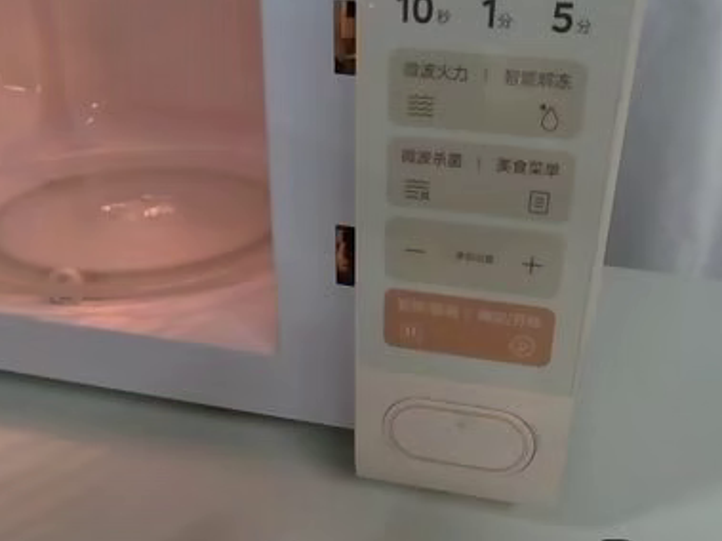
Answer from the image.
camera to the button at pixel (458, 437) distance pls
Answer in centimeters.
Somewhere near 27.5 cm.

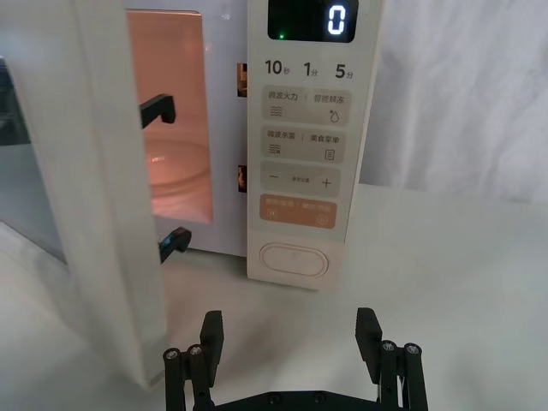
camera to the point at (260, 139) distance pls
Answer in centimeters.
Somewhere near 23.9 cm.

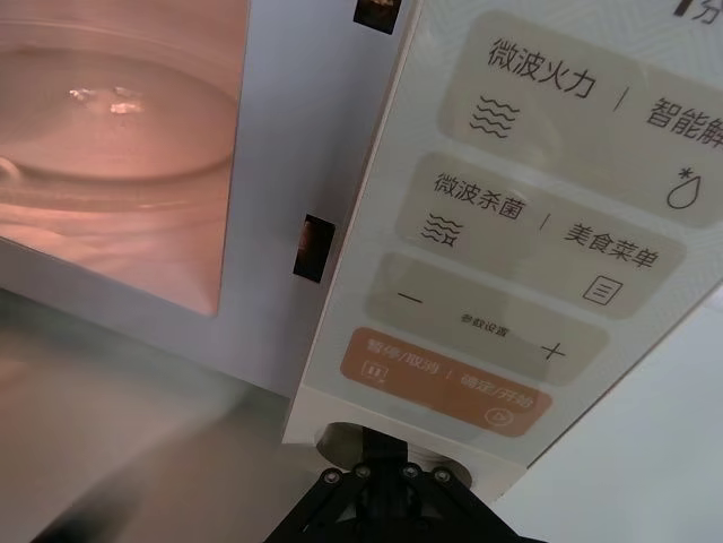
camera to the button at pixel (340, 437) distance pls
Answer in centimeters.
Somewhere near 16.6 cm.

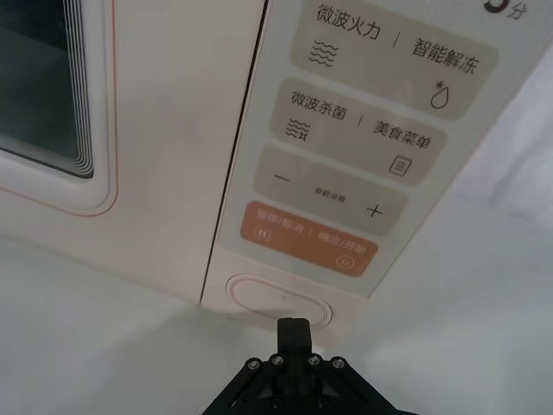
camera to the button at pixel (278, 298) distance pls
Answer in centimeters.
Somewhere near 17.6 cm.

